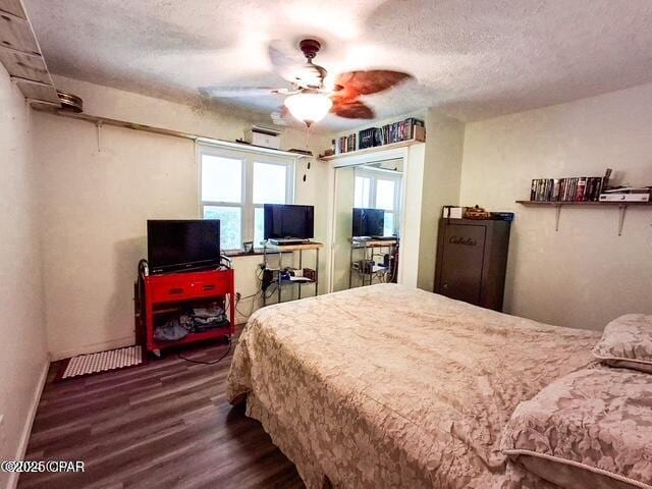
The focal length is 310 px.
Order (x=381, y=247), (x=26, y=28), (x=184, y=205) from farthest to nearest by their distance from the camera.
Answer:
(x=381, y=247), (x=184, y=205), (x=26, y=28)

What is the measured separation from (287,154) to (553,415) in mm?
3487

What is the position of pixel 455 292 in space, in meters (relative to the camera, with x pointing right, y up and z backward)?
(1.32, -0.49, -3.16)

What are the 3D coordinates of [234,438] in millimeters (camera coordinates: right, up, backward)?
(-531, -1131, -1808)

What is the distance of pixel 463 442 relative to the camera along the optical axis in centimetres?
94

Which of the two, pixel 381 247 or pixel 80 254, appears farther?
pixel 381 247

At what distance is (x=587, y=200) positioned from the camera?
8.04 feet

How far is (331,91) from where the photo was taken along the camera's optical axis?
7.20 ft

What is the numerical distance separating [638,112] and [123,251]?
14.3 feet

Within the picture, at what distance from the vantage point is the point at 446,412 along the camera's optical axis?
1.05 metres

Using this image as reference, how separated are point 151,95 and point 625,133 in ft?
12.9

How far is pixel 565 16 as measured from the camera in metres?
1.52

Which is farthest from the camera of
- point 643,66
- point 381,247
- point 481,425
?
point 381,247

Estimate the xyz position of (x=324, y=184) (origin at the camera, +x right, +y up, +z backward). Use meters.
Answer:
(-0.02, 0.82, -4.25)

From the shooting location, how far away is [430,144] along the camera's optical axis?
305cm

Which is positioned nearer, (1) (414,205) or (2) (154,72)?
(2) (154,72)

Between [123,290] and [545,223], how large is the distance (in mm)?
3946

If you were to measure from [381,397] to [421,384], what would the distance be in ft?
0.60

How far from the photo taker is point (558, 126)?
2707 mm

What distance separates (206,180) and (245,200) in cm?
48

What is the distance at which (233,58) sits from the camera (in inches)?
81.5

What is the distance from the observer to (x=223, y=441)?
1780 millimetres

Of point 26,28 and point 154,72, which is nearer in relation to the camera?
point 26,28
